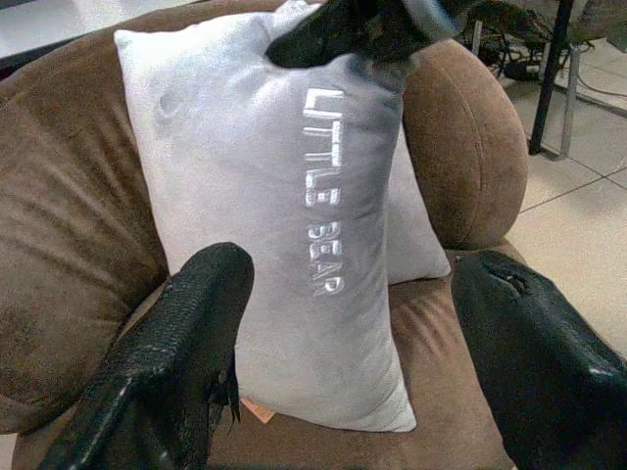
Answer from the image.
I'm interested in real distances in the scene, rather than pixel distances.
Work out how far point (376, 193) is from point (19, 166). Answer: 51.4 cm
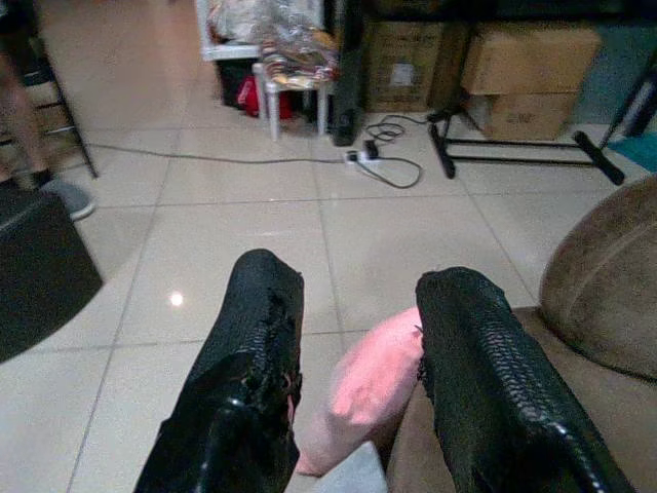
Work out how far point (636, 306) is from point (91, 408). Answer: 103.5 cm
